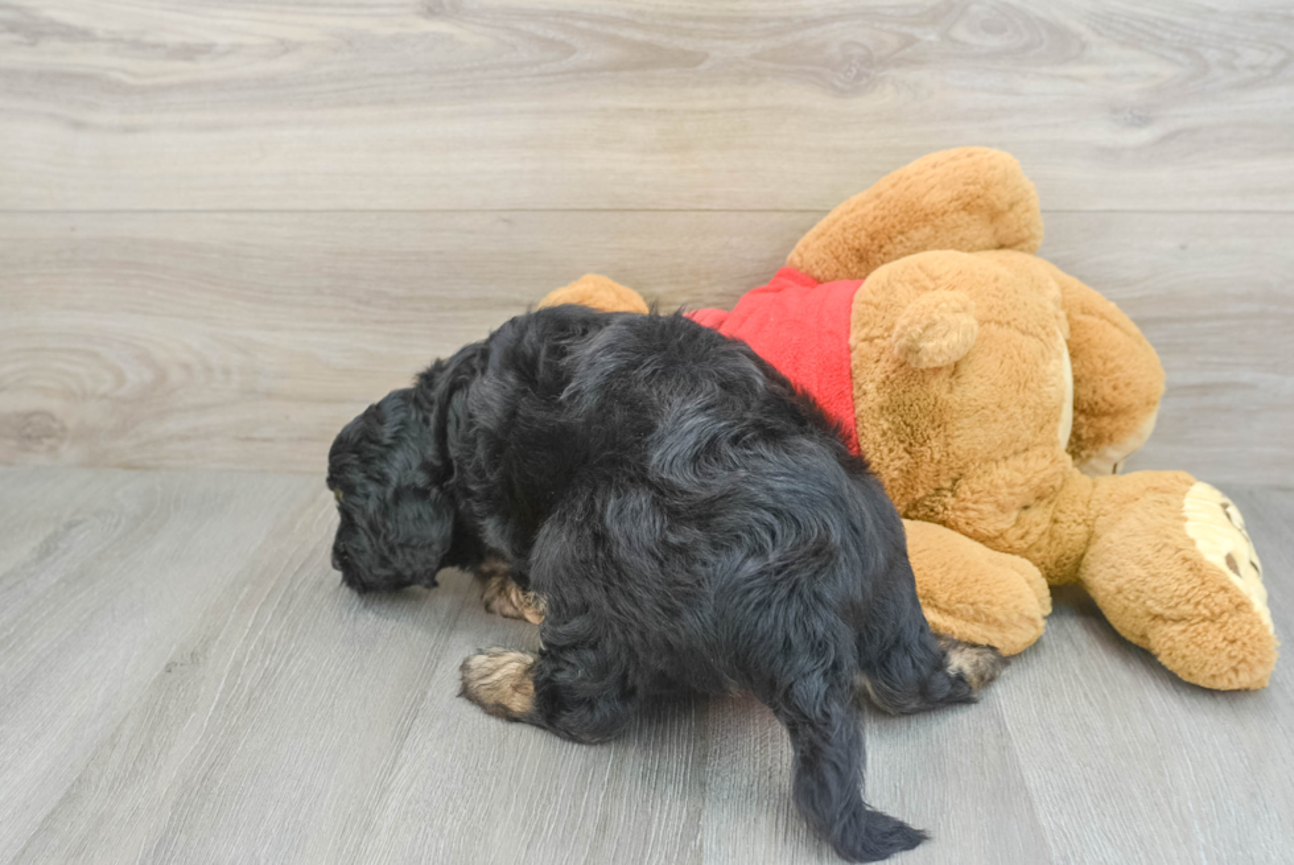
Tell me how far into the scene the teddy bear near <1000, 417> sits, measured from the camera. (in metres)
0.57 m

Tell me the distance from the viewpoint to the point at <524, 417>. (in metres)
0.55 m

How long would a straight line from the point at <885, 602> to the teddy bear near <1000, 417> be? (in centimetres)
13 cm

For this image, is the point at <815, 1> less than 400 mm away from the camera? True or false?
False

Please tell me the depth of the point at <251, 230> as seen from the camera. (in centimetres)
72 cm

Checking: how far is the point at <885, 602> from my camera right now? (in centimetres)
51 cm

